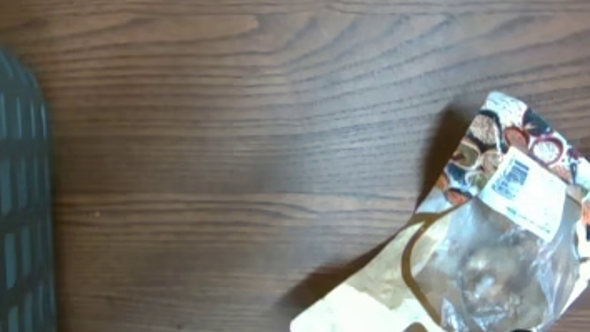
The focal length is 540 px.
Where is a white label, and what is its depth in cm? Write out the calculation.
Location: (524, 192)
Endpoints: (495, 172), (561, 215)
Span in the image = sqrt((561 - 495)**2 + (215 - 172)**2) = 79 px
Actual span ~ 4.9 cm
Distance from the camera = focal length * actual span / span in the image = 540 * 4.9 / 79 = 33.5 cm
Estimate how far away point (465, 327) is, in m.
0.329
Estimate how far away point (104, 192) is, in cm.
38.1
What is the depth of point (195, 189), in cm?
37.8
